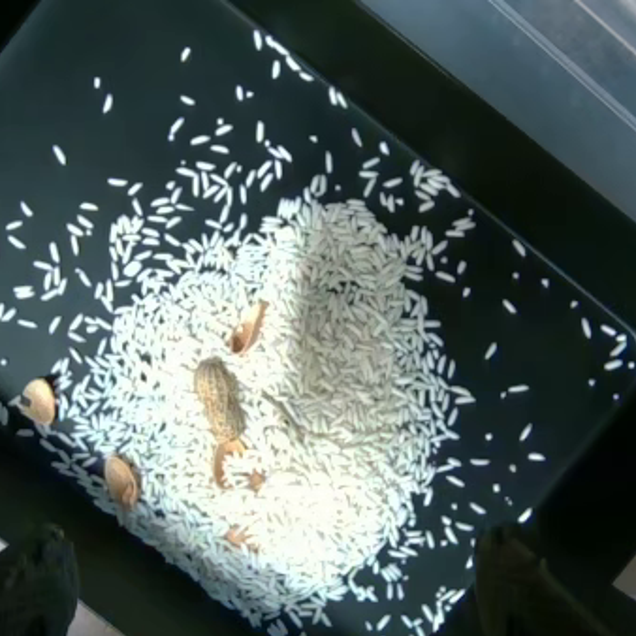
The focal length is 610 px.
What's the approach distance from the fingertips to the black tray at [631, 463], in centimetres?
approx. 8.9 centimetres

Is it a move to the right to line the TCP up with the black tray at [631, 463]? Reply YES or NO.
YES

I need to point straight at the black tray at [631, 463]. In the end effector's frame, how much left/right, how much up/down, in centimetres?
right: 11.8 centimetres, then down: 5.1 centimetres

